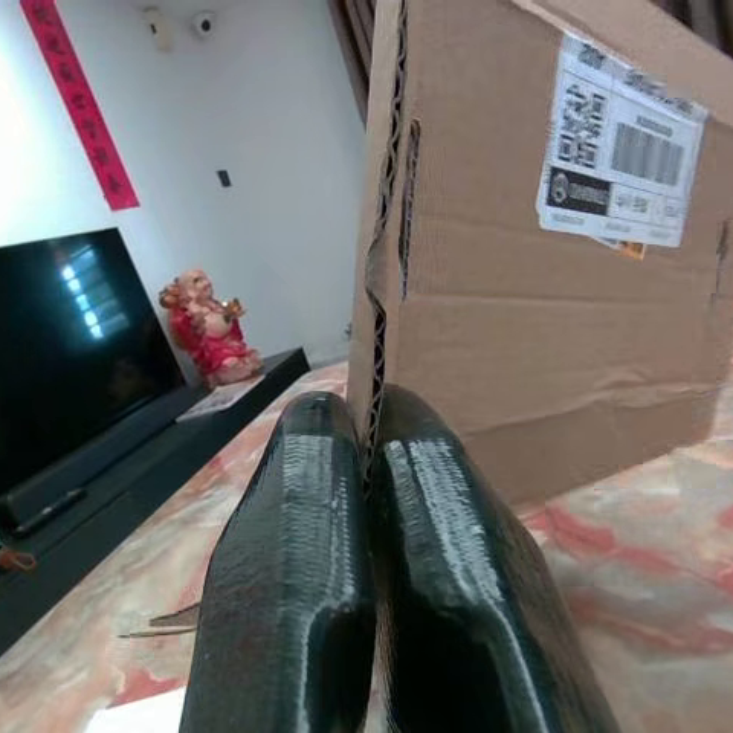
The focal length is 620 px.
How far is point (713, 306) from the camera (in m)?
0.27
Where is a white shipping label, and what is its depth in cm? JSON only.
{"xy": [625, 141], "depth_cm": 20.5}
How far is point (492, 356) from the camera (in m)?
0.18
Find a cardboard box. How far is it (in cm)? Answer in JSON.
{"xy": [570, 351], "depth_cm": 20.6}
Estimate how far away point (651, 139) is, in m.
0.21
